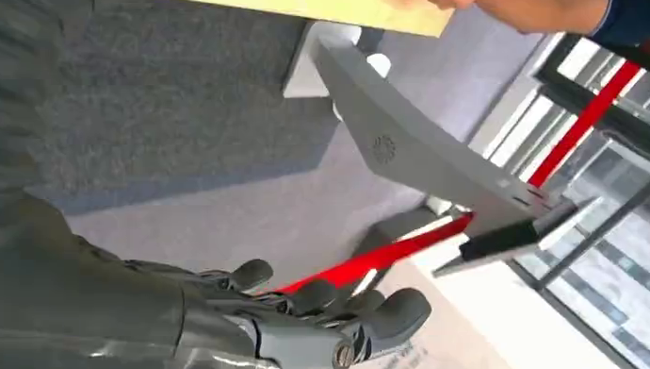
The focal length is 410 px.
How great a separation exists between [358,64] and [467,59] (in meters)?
1.320

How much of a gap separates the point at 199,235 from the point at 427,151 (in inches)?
47.89

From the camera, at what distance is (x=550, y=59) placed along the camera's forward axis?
3222mm

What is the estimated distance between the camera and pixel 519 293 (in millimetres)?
3572

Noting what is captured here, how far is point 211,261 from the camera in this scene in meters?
2.203

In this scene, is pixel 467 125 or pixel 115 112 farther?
pixel 467 125

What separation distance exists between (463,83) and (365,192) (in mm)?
970

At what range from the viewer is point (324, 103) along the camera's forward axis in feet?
6.175

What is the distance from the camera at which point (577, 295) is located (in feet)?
11.879

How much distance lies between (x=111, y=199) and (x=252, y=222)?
85.8cm

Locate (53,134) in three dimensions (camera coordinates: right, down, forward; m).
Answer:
(-0.793, -0.145, 1.127)

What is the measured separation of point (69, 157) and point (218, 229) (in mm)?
919

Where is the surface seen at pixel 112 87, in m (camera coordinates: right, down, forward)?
(-0.625, -0.286, 1.147)

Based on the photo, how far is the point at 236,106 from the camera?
1531 mm

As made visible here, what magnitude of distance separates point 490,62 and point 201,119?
2.138m

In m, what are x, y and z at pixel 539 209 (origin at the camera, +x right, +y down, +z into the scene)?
(0.562, 0.064, 1.109)

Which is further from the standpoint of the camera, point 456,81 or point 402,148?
point 456,81

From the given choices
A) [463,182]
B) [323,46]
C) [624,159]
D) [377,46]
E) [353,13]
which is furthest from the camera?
[624,159]

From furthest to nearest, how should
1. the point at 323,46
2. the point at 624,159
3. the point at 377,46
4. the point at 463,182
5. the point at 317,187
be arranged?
the point at 624,159 > the point at 317,187 > the point at 377,46 > the point at 323,46 > the point at 463,182

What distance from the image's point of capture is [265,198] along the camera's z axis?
2117 millimetres

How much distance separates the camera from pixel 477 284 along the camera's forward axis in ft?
11.374

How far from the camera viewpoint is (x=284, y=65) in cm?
154.8

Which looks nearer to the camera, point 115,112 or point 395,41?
point 115,112
